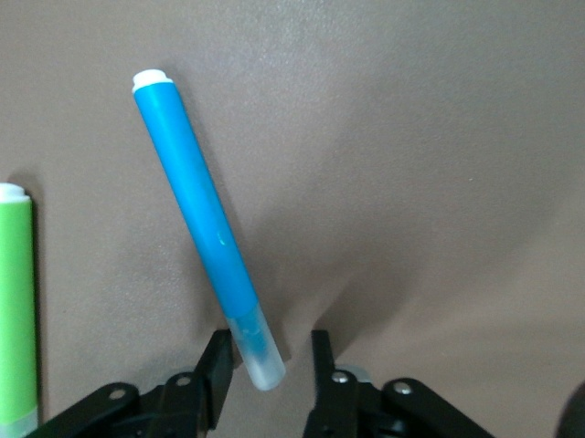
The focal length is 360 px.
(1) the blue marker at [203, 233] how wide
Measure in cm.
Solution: 1.5 cm
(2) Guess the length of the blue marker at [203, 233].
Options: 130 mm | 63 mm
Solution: 130 mm
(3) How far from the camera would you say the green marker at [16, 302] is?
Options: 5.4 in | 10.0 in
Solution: 5.4 in
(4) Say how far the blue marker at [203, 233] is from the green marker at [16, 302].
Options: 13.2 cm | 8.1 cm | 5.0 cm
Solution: 8.1 cm
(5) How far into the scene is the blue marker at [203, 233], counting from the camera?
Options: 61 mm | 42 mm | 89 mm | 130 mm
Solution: 130 mm
